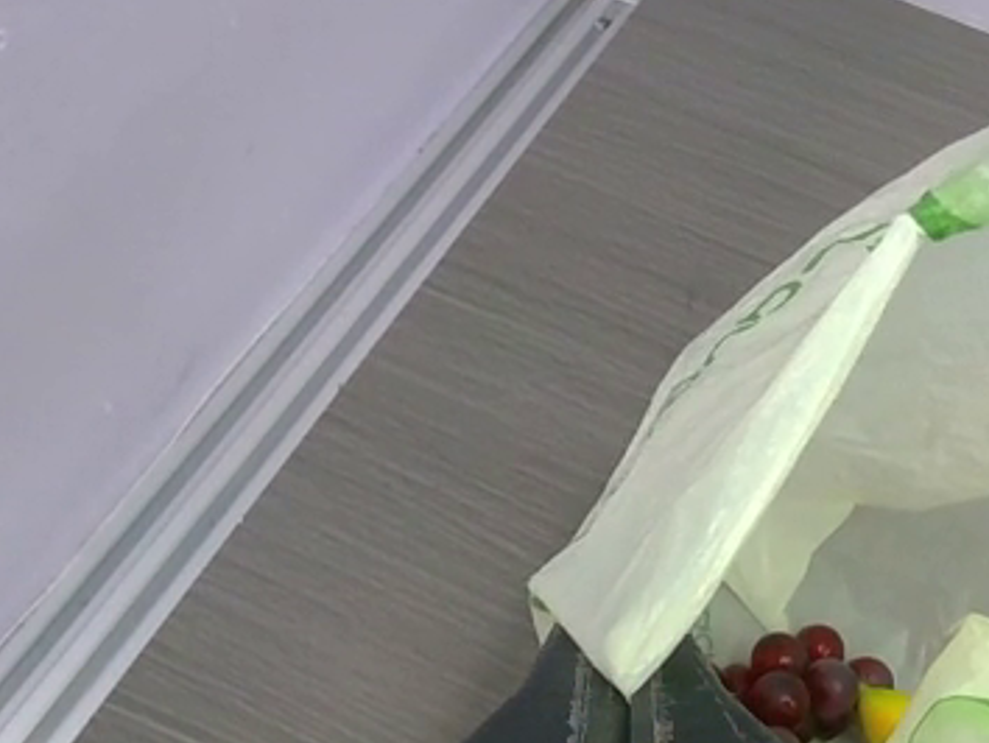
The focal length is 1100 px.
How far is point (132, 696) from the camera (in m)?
0.39
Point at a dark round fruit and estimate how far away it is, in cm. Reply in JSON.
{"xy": [831, 682], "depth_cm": 37.3}
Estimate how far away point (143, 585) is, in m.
0.44
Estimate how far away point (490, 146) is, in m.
0.58
